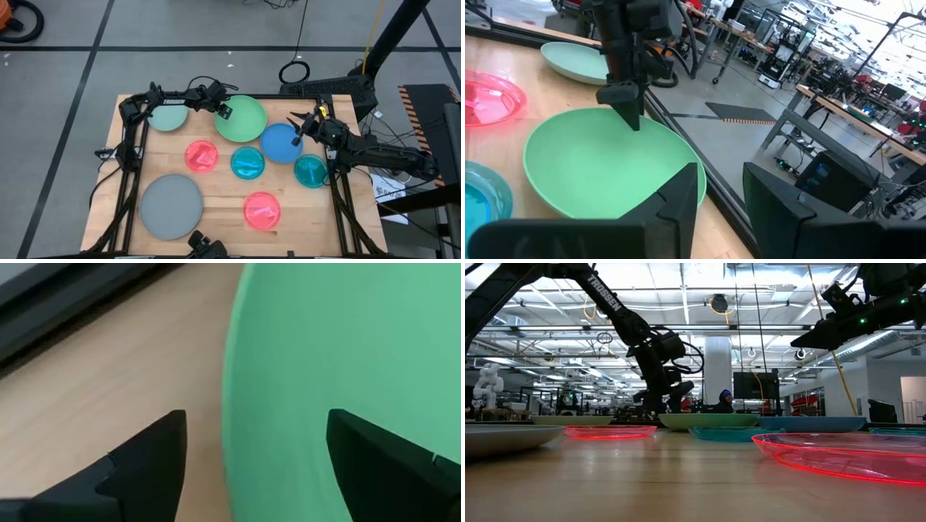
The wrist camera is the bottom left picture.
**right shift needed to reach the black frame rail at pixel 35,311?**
no

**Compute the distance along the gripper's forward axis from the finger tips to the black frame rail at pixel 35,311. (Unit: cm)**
2.2 centimeters

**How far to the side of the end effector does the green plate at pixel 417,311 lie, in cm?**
6.8 centimeters to the right

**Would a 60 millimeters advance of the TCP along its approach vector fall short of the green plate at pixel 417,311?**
no

